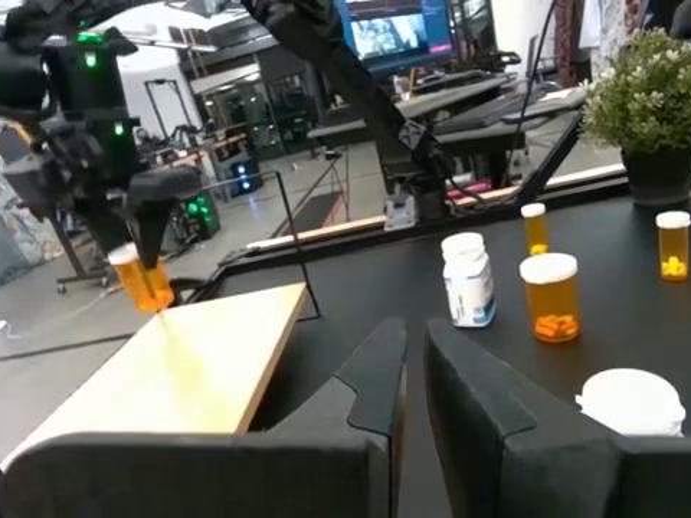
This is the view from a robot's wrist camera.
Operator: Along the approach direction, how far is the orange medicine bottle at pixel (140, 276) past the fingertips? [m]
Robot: Roughly 0.339 metres.
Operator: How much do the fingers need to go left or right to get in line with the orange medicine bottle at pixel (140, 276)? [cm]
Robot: 24.2 centimetres to the left.
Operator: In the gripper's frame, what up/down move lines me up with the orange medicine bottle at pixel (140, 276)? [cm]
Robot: 11.7 centimetres down.
